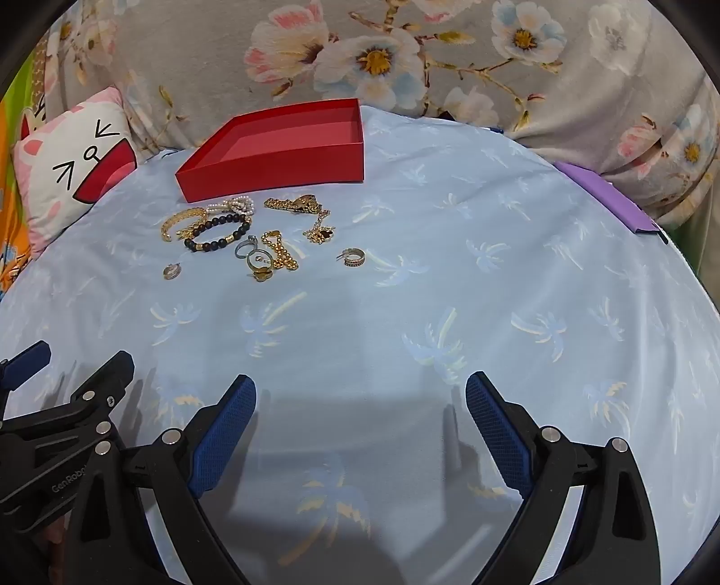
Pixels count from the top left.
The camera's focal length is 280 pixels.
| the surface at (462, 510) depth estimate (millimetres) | 92 |
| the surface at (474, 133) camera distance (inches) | 15.9 |
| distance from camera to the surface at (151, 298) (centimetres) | 18.3 |
